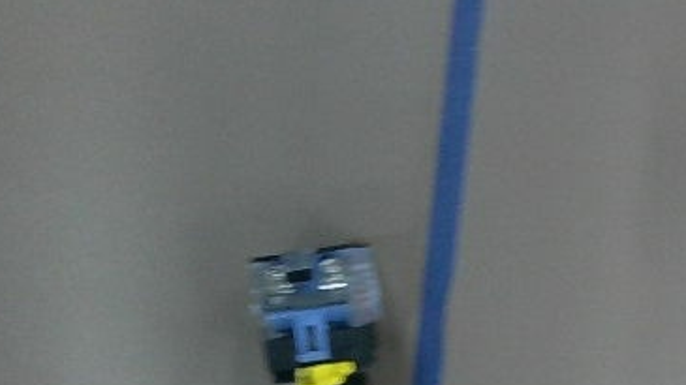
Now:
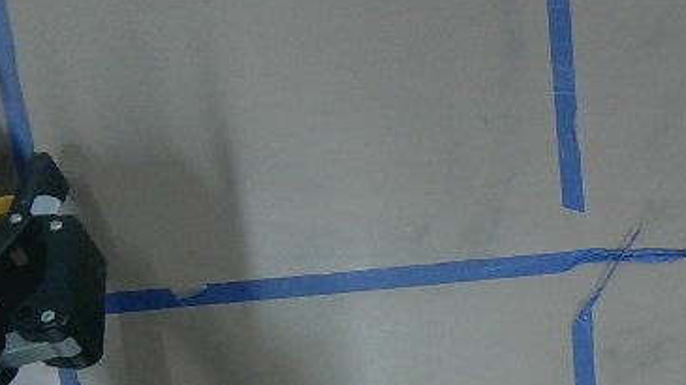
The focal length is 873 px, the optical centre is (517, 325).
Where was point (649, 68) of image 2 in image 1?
out of view
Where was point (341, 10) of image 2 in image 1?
out of view
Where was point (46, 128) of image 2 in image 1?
[461, 377]
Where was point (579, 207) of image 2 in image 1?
out of view
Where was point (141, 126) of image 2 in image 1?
out of view
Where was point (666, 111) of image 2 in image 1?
out of view
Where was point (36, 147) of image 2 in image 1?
out of view
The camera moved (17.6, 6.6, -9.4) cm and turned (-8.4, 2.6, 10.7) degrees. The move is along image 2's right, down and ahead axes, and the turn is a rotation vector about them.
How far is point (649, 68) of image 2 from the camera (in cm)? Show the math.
In image 1: out of view, so can't triangulate
Depth by eye ~ 38.7 cm
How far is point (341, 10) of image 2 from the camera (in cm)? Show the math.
In image 1: out of view, so can't triangulate
Depth by eye ~ 37.7 cm
